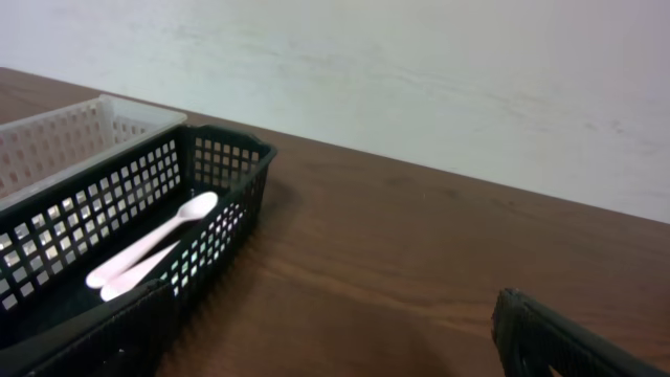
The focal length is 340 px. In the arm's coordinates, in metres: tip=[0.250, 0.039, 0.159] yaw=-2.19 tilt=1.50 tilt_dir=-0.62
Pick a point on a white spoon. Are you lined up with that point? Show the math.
White spoon: at (98, 273)
Going straight down, the gripper lands: below the picture
Offset right in the picture ~ -0.175 m
Offset up in the picture ~ 0.135 m
Picture right, in the arm's axes = (cos(yaw), sin(yaw)) = (cos(-2.19), sin(-2.19)) = (-0.580, -0.814)
Picture up, in the arm's axes = (-sin(yaw), cos(yaw)) = (0.814, -0.580)
Move = offset right * picture right + offset up * picture up = -0.175 * (-0.580, -0.814) + 0.135 * (0.814, -0.580) = (0.211, 0.064) m
New position = tip + move = (0.250, 0.039) + (0.211, 0.064) = (0.461, 0.103) m
Distance to move = sqrt(0.211**2 + 0.064**2) = 0.220 m
Lined up (within 0.02 m)? 0.220 >= 0.02, so no
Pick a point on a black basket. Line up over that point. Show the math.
Black basket: at (68, 226)
Going straight down, the gripper lands: below the picture
Offset right in the picture ~ -0.202 m
Offset up in the picture ~ 0.152 m
Picture right, in the arm's axes = (cos(yaw), sin(yaw)) = (cos(-2.19), sin(-2.19)) = (-0.580, -0.814)
Picture up, in the arm's axes = (-sin(yaw), cos(yaw)) = (0.814, -0.580)
Move = offset right * picture right + offset up * picture up = -0.202 * (-0.580, -0.814) + 0.152 * (0.814, -0.580) = (0.241, 0.076) m
New position = tip + move = (0.250, 0.039) + (0.241, 0.076) = (0.491, 0.115) m
Distance to move = sqrt(0.241**2 + 0.076**2) = 0.253 m
Lined up already (within 0.02 m)? 0.253 >= 0.02, so no
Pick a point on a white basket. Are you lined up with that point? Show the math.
White basket: at (49, 140)
Going straight down, the gripper lands: below the picture
Offset right in the picture ~ -0.292 m
Offset up in the picture ~ 0.263 m
Picture right, in the arm's axes = (cos(yaw), sin(yaw)) = (cos(-2.19), sin(-2.19)) = (-0.580, -0.814)
Picture up, in the arm's axes = (-sin(yaw), cos(yaw)) = (0.814, -0.580)
Move = offset right * picture right + offset up * picture up = -0.292 * (-0.580, -0.814) + 0.263 * (0.814, -0.580) = (0.383, 0.085) m
New position = tip + move = (0.250, 0.039) + (0.383, 0.085) = (0.633, 0.124) m
Distance to move = sqrt(0.383**2 + 0.085**2) = 0.392 m
Lined up (within 0.02 m)? 0.392 >= 0.02, so no
